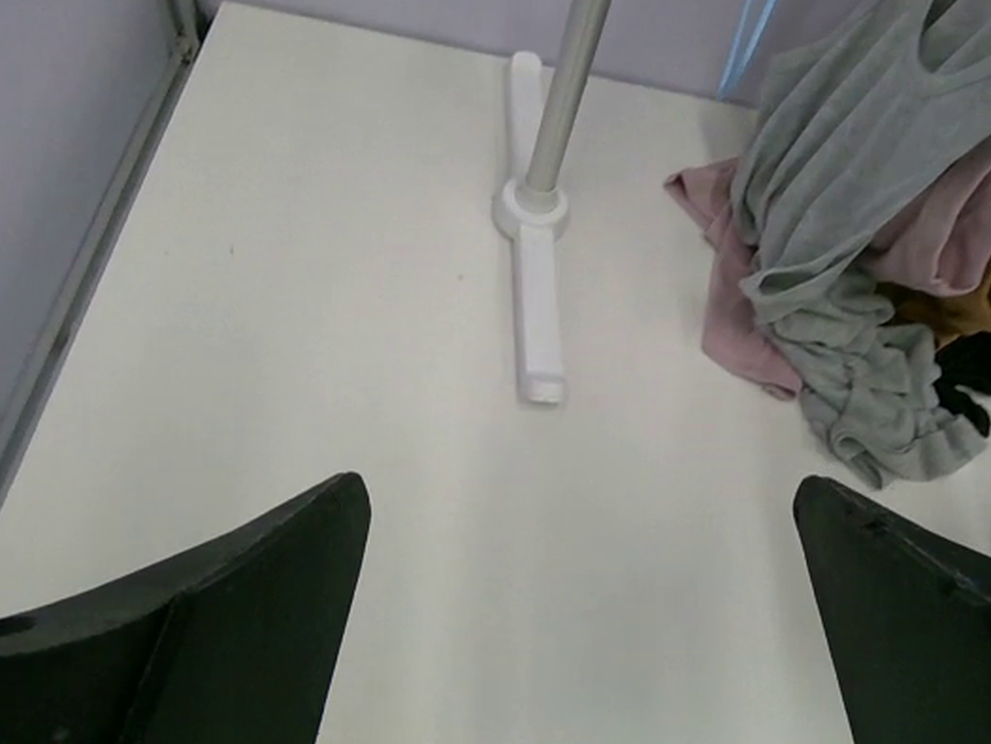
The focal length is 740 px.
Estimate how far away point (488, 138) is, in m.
0.66
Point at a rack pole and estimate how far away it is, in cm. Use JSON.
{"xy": [573, 55], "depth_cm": 47.9}
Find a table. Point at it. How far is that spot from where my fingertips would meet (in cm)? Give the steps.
Where the fingertips would meet: pixel (588, 496), depth: about 14.9 cm
Table: pixel (370, 319), depth: about 54.8 cm
Forward = object depth - fingertip depth = 54.8 - 14.9 = 39.9 cm
Right of the fingertips: about -16.8 cm
Down from the fingertips: about -8.0 cm
Straight-line distance = sqrt(forward^2 + right^2 + down^2) = sqrt(39.9^2 + (-16.8)^2 + (-8.0)^2) = 44.0 cm
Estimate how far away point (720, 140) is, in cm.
73.3
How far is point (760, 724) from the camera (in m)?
0.47
